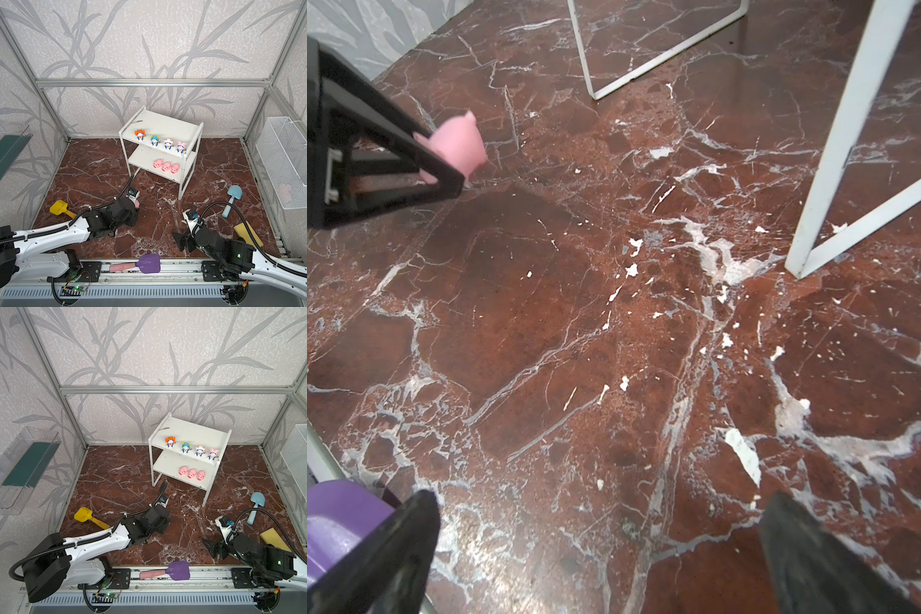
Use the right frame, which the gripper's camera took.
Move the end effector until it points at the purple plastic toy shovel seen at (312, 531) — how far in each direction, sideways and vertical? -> left: 15.4 cm, down: 10.0 cm
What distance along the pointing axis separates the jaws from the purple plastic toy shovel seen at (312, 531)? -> 5.8 cm
